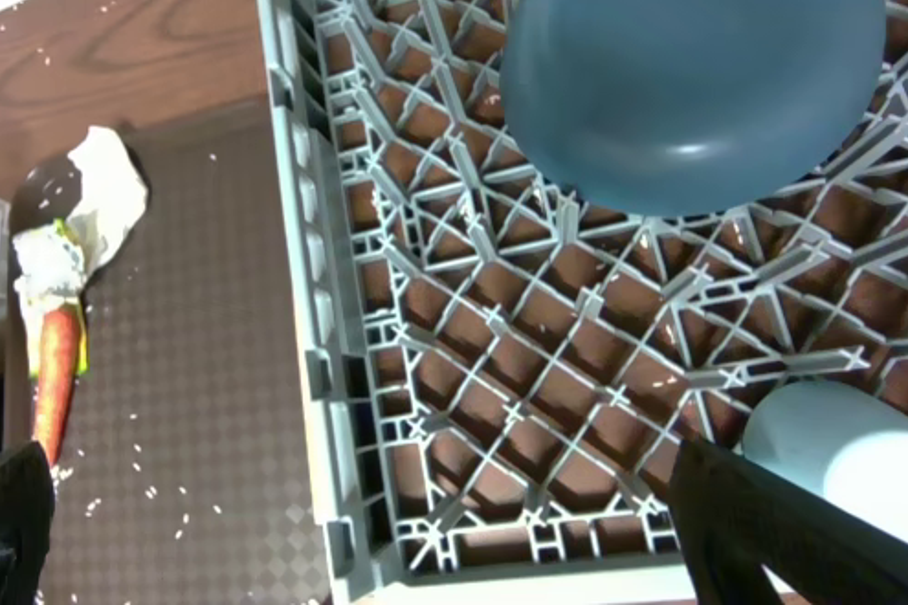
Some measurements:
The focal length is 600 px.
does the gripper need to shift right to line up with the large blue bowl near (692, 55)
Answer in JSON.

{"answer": true}

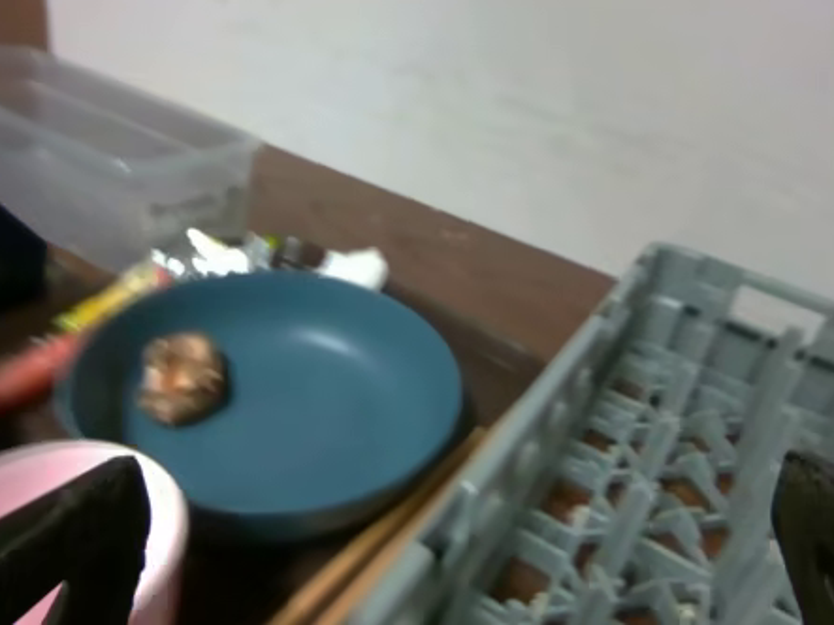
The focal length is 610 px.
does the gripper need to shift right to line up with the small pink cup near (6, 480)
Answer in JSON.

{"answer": false}

